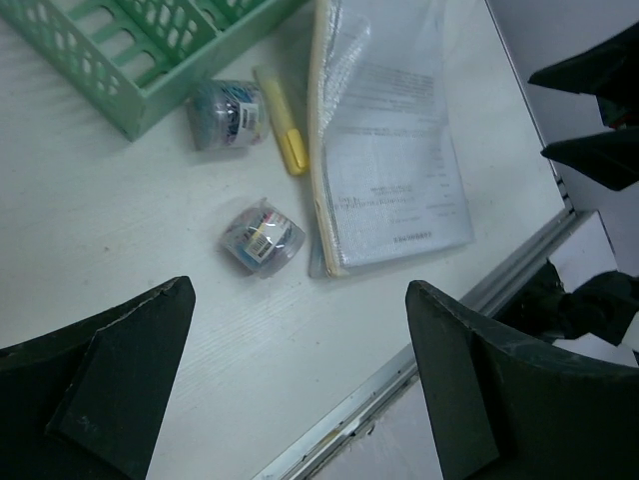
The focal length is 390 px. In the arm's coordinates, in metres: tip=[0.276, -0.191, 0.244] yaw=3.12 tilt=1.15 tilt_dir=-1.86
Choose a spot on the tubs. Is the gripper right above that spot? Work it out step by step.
Tubs: at (228, 113)
Where the gripper would land: (174, 304)
Error right in the picture: about 0.020 m
Error up in the picture: about 0.156 m
Picture right, in the arm's axes = (cos(yaw), sin(yaw)) = (cos(3.12), sin(3.12)) = (-1.000, 0.022)
Picture up, in the arm's axes = (-sin(yaw), cos(yaw)) = (-0.022, -1.000)
Move = error right * picture right + error up * picture up = 0.020 * (-1.000, 0.022) + 0.156 * (-0.022, -1.000) = (-0.023, -0.156) m
Goal = tip + move = (0.276, -0.191) + (-0.023, -0.156) = (0.253, -0.347) m
Distance to move = sqrt((-0.023)^2 + (-0.156)^2) = 0.158 m
Lined up (within 0.02 m)? 0.158 >= 0.02, so no
